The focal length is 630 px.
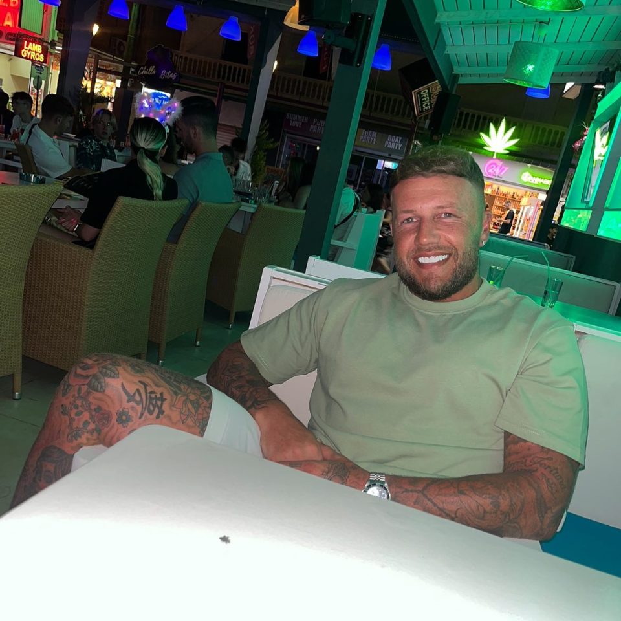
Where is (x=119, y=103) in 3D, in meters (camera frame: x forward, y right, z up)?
(17.89, -5.38, 5.83)

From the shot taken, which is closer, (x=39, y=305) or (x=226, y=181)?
(x=39, y=305)

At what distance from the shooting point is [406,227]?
167 centimetres

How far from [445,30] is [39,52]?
928 cm

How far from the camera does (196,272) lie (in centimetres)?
369

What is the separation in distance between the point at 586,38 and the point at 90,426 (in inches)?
305

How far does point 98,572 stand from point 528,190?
1745 centimetres

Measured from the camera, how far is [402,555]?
721 millimetres

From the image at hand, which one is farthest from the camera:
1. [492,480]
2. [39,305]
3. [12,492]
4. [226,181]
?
[226,181]

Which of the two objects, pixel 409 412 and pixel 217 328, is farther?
pixel 217 328

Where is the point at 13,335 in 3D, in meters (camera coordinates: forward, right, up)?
(2.57, -1.20, -0.10)

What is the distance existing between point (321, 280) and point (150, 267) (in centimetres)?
138

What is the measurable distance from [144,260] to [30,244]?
0.62m

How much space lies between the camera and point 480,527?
1.36 metres

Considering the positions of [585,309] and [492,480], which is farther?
[585,309]

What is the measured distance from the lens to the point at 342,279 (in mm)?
1769

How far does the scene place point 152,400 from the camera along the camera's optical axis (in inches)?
52.9

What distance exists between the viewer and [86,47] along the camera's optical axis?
12.1m

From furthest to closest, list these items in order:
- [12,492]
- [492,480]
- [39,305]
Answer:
1. [39,305]
2. [12,492]
3. [492,480]

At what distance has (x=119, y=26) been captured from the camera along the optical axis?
58.8ft

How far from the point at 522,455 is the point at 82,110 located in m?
11.9

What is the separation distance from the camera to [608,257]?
537 centimetres

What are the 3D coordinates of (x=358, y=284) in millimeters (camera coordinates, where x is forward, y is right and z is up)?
(1716, 129, 69)
